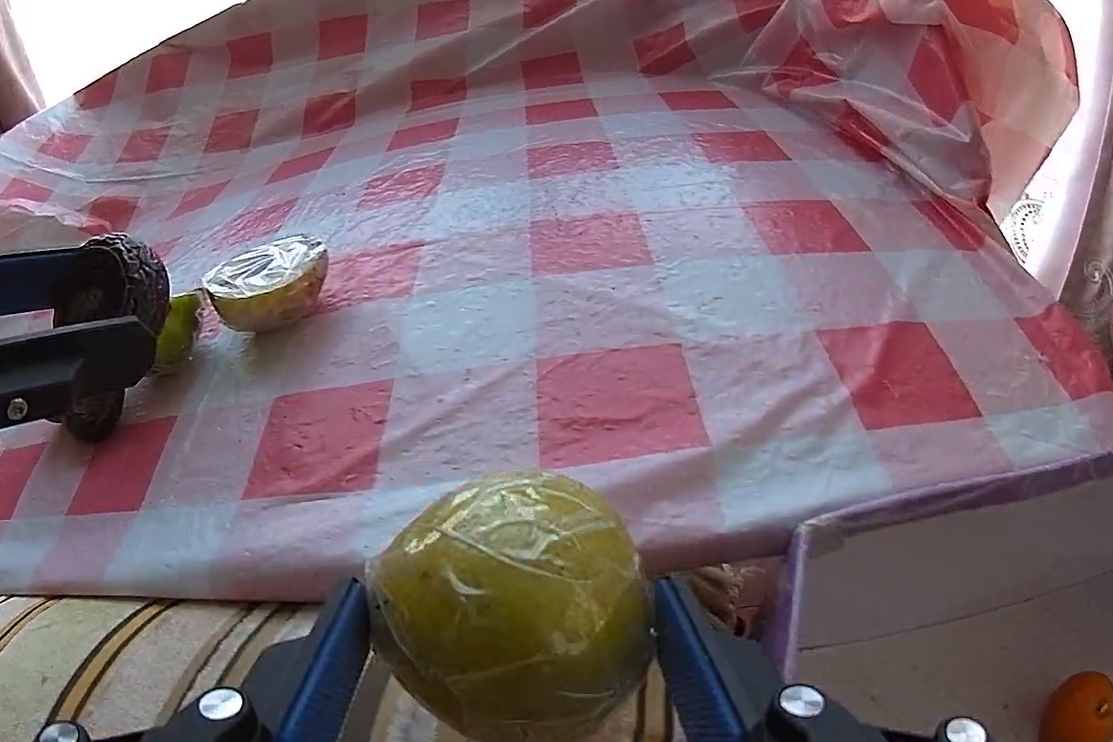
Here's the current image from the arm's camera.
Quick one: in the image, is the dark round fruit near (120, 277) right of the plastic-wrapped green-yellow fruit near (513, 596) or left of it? Left.
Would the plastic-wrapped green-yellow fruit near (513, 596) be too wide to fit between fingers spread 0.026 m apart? Yes.
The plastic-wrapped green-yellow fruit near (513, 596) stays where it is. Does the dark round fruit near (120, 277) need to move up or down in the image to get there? Down.
